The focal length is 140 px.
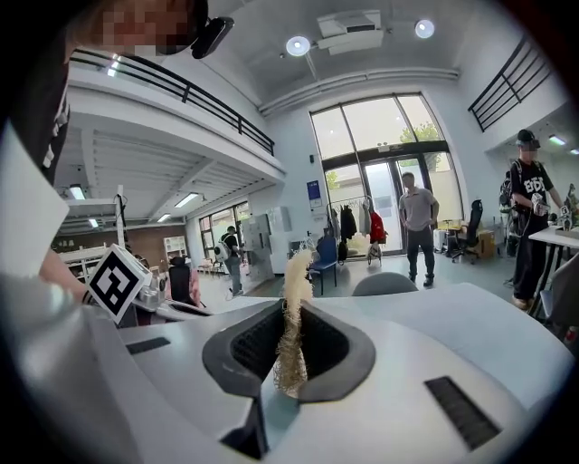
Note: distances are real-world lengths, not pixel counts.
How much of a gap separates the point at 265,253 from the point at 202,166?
2.452 m

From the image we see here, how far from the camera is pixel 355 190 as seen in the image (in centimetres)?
318.9

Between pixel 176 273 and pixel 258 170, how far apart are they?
2401 mm

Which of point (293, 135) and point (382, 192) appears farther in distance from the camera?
point (293, 135)

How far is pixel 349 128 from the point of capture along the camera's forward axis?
3059 mm

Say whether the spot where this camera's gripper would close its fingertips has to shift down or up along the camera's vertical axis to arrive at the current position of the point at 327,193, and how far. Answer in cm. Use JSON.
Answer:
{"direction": "up", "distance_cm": 106.0}

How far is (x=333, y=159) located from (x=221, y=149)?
108.91 inches

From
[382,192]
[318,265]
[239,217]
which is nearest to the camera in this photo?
[318,265]

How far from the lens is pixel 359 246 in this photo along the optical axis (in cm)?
327.1

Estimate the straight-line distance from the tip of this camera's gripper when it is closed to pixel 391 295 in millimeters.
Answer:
566

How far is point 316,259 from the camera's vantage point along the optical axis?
8.091 ft

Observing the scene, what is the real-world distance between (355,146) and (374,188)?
123.4 cm

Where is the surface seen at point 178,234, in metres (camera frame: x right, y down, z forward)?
(-4.581, 0.053, 4.554)

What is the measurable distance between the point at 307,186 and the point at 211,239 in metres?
4.118

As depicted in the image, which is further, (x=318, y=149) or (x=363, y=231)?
(x=318, y=149)

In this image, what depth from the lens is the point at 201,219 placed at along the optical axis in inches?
194.51

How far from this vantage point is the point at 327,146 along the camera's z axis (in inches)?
131.75

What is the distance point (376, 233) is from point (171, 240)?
21.997 feet

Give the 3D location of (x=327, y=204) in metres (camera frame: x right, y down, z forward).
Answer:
(0.867, -0.700, 3.241)

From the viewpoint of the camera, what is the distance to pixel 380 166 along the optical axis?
2917mm

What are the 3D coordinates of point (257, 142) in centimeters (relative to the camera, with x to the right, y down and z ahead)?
(-91.4, -234.4, 311.0)

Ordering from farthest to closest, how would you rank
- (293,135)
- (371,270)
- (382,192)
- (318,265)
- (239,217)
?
1. (239,217)
2. (293,135)
3. (382,192)
4. (371,270)
5. (318,265)

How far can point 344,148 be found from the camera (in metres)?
3.184

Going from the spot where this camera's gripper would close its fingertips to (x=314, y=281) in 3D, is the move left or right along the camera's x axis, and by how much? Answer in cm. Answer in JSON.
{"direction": "right", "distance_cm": 42.1}

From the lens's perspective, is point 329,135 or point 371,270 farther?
point 329,135

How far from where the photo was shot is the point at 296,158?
3.438 metres

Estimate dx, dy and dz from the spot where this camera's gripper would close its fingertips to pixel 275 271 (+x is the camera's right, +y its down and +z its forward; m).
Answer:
(-0.432, 0.936, 3.308)
